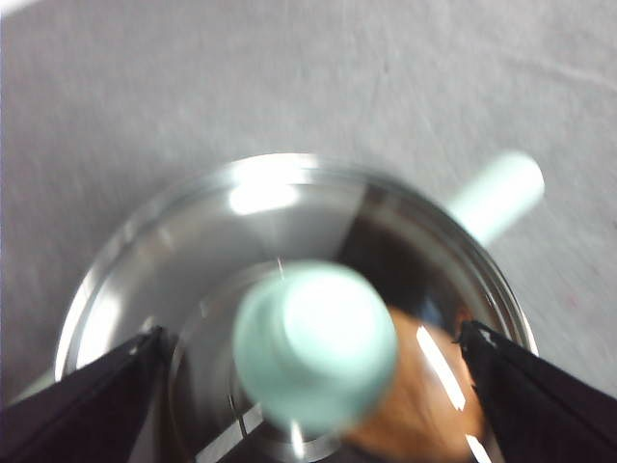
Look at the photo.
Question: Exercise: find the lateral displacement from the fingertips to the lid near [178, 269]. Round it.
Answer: 6 cm to the left to line up with the lid near [178, 269].

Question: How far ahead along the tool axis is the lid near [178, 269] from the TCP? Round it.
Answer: Looks like 5 cm.

